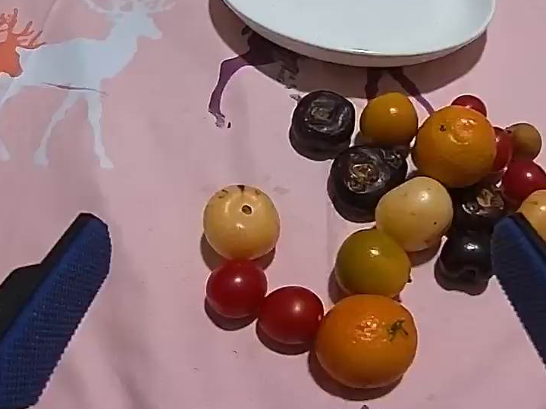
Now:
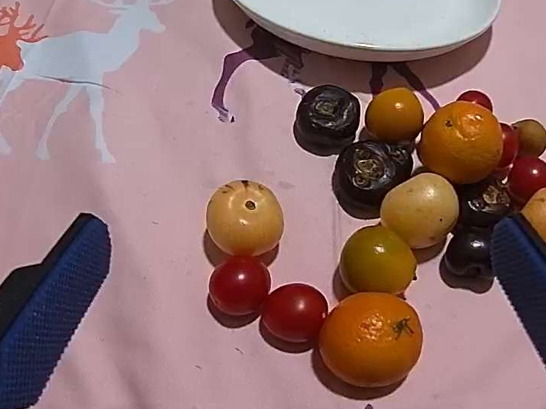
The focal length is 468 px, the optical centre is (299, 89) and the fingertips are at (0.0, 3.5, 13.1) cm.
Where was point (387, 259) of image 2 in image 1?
[382, 262]
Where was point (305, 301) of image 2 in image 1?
[301, 303]
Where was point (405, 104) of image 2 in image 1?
[399, 109]
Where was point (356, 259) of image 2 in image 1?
[351, 262]
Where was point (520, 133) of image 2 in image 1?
[514, 137]
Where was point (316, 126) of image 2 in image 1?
[312, 131]
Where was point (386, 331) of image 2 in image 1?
[380, 333]
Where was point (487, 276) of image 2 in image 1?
[481, 278]
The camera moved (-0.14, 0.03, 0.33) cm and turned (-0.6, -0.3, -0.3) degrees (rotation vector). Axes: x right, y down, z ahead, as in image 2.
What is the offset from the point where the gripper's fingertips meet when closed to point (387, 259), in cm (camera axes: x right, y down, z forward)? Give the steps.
Same point in image 1: (382, 262)
Lens distortion: too large to triangulate
Estimated depth ≈ 20.6 cm
Right of the camera ≈ 4.1 cm
Down from the camera ≈ 8.0 cm
Offset = (right, down, depth) − fingertips = (4.1, 8.0, 20.6) − (0.0, 3.5, 13.1) = (4.1, 4.5, 7.5) cm
Between the fingers? no
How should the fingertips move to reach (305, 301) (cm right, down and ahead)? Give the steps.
Same point in image 1: (301, 303)
Lens distortion: too large to triangulate
Estimated depth ≈ 19.7 cm
Right of the camera ≈ 0.2 cm
Down from the camera ≈ 9.6 cm
Offset = (right, down, depth) − fingertips = (0.2, 9.6, 19.7) − (0.0, 3.5, 13.1) = (0.2, 6.1, 6.6) cm
Between the fingers? no
